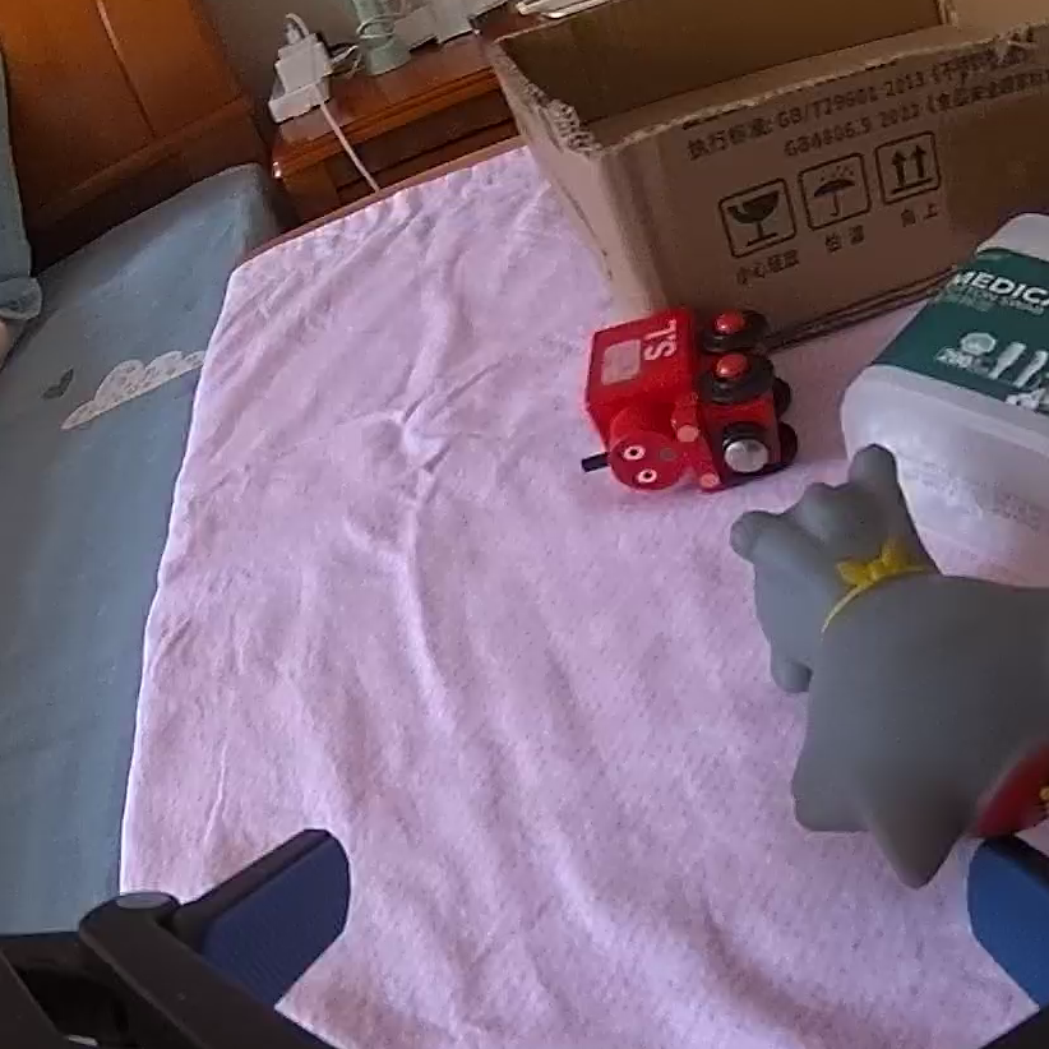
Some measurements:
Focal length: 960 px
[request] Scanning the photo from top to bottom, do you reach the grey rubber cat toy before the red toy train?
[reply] no
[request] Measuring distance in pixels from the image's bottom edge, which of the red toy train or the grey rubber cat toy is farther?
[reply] the red toy train
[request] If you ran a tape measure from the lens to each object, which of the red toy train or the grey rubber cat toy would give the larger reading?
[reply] the red toy train
